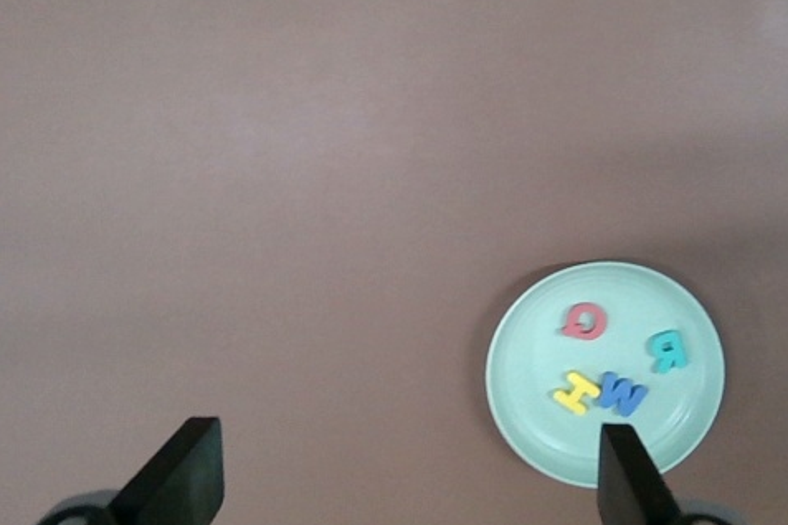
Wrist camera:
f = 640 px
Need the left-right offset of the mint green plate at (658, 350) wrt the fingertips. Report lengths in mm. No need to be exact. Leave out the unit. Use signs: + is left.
-187
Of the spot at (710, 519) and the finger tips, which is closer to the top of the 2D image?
the finger tips
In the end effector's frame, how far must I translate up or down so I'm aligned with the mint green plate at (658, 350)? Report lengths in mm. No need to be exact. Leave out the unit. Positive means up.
-90
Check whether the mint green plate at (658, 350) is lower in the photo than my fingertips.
no
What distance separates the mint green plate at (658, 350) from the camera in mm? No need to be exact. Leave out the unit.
552
